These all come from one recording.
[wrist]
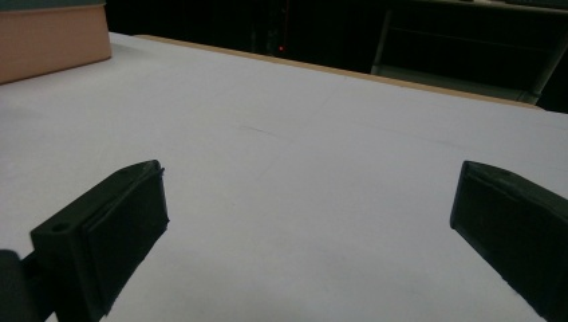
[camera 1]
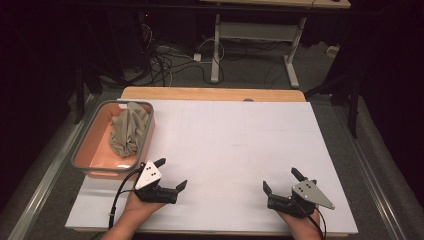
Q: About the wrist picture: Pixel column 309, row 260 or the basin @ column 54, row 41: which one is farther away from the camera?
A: The basin @ column 54, row 41 is deeper.
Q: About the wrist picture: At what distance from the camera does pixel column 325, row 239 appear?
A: Depth: 17.1 centimeters.
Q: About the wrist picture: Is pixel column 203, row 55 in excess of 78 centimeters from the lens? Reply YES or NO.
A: NO.
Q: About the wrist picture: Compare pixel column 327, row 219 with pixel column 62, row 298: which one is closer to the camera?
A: Pixel column 62, row 298 is the nearer one.
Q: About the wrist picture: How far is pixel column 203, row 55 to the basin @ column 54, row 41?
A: ~19.8 centimeters
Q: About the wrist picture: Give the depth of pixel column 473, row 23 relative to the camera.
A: It's about 121.8 centimeters away.
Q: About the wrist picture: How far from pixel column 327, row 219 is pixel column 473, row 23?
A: About 142.9 centimeters.
